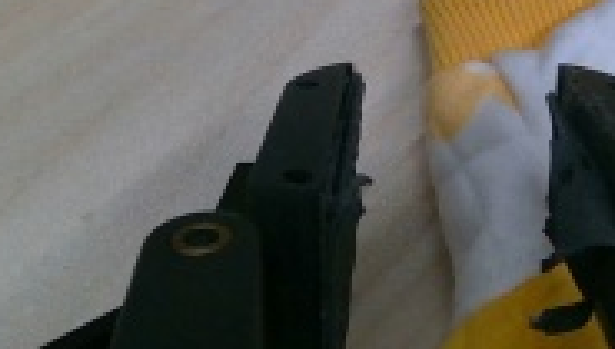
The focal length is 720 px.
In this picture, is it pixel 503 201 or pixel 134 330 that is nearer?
pixel 134 330

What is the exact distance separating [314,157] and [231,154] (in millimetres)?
60

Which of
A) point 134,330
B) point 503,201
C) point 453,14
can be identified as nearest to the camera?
point 134,330

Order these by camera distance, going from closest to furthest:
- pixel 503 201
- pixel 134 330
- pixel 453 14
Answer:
pixel 134 330, pixel 503 201, pixel 453 14

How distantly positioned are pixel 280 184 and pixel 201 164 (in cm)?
6.5

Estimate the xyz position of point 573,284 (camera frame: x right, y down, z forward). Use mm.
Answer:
(32, 13, 86)

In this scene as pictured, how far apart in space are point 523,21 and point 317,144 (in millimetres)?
50

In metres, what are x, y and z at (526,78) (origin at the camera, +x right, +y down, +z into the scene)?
(0.032, -0.014, 0.100)

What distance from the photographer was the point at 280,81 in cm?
14.0

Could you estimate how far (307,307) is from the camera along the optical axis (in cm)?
7.7

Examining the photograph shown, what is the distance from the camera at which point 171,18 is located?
14.5cm

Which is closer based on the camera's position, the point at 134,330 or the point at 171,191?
the point at 134,330

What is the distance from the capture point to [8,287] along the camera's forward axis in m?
0.132

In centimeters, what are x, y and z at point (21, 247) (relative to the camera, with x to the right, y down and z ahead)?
(-4.9, 1.2, 13.4)

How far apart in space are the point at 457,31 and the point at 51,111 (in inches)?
3.02

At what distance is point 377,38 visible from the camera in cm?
14.2

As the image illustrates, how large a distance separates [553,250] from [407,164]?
0.161 feet

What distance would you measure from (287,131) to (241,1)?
7.0 centimetres

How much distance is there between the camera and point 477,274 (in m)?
0.094

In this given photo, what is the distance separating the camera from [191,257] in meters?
0.070

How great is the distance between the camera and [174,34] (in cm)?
14.4

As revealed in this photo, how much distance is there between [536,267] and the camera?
3.56 inches

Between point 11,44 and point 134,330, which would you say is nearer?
point 134,330
